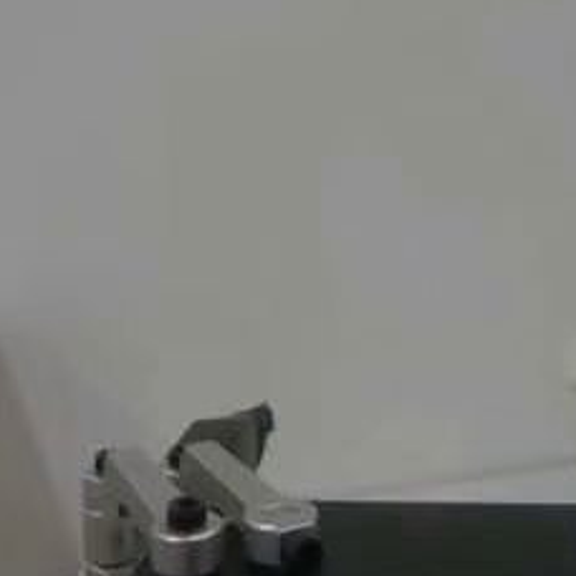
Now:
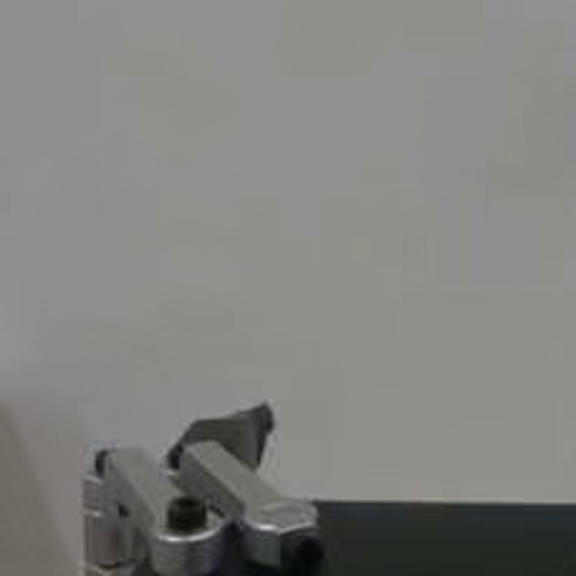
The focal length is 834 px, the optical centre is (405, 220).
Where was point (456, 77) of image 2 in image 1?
[443, 12]
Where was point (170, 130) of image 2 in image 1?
[156, 61]
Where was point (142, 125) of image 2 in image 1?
[128, 56]
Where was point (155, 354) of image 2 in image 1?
[140, 287]
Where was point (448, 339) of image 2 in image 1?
[432, 276]
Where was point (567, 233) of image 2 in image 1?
[552, 172]
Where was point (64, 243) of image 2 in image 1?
[49, 175]
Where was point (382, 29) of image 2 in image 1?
out of view
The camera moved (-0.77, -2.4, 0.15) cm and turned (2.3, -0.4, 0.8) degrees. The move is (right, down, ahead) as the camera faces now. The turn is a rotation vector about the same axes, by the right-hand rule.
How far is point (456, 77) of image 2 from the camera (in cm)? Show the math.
Match in image 1: (443, 12)
Lens distortion: small
Without the rotation = (443, 12) rotated by (-2.3, 0.4, -0.8) degrees = (446, 47)
Parallax in y = 47 - 77 = -30 px
Pixels from centre = 47 - 220 = -173 px
Depth = (focal length · move down - pixels from centre · move ahead) / parallax = (834 · (-2.4) - (-173) · 0.15) / (-30) = (-2001.6 - (-25.95)) / (-30) = -1975.65 / (-30) = 65.9 cm
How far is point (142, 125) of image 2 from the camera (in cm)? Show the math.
Match in image 1: (128, 56)
Lens distortion: small
Without the rotation = (128, 56) rotated by (-2.3, 0.4, -0.8) degrees = (134, 95)
Parallax in y = 95 - 125 = -30 px
Pixels from centre = 95 - 220 = -125 px
Depth = (focal length · move down - pixels from centre · move ahead) / parallax = (834 · (-2.4) - (-125) · 0.15) / (-30) = (-2001.6 - (-18.75)) / (-30) = -1982.85 / (-30) = 66.1 cm
